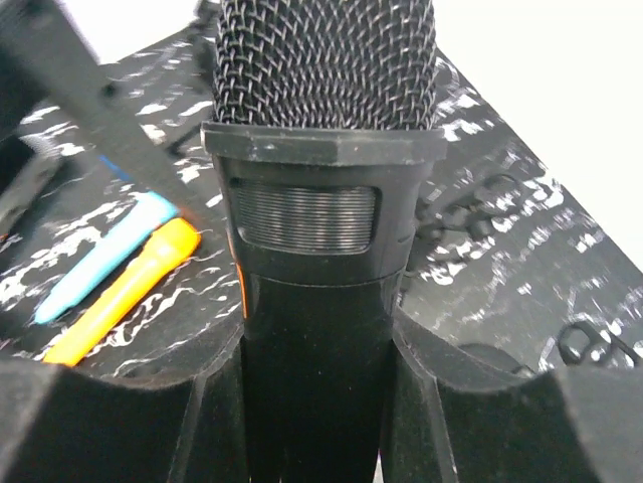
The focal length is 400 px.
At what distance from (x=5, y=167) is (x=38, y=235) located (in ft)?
1.38

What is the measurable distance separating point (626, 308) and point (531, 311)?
0.11 metres

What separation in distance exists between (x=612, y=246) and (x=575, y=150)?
128mm

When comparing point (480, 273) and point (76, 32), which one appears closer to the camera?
point (76, 32)

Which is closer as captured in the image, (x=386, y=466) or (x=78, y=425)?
(x=78, y=425)

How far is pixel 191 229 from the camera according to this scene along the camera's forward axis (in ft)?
1.54

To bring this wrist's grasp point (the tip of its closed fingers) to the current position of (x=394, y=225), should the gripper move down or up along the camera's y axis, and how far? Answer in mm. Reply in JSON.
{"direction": "up", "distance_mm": 24}

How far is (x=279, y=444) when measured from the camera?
0.11 meters

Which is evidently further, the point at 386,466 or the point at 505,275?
the point at 505,275

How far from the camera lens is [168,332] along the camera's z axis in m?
0.47

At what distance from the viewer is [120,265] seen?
1.607ft

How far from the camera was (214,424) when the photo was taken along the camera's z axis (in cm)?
7.0

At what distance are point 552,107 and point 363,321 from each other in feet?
1.62

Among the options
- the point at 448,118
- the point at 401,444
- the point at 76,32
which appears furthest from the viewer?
the point at 448,118

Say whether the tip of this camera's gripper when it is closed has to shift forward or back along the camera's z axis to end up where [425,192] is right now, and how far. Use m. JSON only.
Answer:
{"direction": "forward", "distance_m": 0.363}

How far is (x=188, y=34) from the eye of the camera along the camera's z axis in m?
0.60

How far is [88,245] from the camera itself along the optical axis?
50.4 centimetres

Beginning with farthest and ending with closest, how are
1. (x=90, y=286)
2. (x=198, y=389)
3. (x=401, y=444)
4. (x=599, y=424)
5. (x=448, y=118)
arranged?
(x=448, y=118)
(x=90, y=286)
(x=401, y=444)
(x=198, y=389)
(x=599, y=424)

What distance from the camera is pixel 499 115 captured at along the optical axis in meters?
0.54

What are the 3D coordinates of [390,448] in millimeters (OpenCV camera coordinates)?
(17, 50, 96)

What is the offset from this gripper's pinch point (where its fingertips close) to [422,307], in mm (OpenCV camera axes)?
(121, 54, 318)

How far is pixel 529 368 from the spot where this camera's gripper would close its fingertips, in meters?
0.40

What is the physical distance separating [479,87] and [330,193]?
56.3 cm

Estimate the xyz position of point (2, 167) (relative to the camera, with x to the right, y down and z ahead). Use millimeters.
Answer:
(-134, -33, 164)

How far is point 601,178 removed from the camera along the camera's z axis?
459mm

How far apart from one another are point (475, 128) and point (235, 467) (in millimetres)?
546

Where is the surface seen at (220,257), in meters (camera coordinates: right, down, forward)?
(-0.127, 0.014, 0.494)
